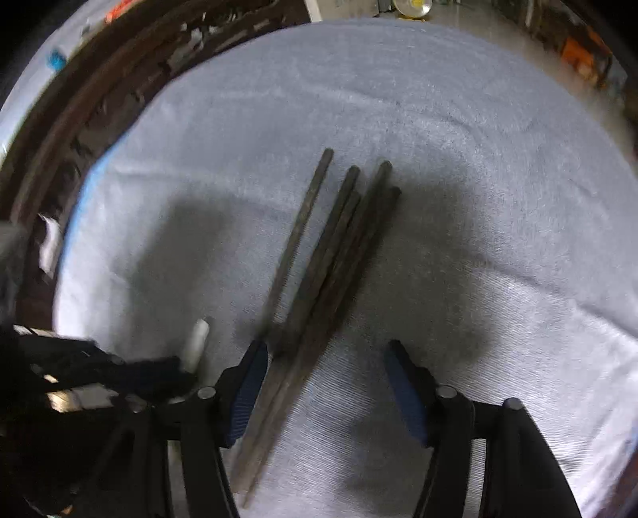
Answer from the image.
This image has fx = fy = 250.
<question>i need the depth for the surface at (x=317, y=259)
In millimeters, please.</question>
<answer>approx. 140 mm</answer>
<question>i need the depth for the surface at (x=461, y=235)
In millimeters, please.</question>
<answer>approx. 127 mm</answer>
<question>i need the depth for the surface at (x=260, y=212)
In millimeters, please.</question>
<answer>approx. 156 mm</answer>
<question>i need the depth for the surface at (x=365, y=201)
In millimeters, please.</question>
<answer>approx. 141 mm</answer>
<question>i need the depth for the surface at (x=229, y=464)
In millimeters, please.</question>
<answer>approx. 123 mm</answer>
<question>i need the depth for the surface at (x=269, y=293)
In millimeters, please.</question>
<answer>approx. 143 mm</answer>
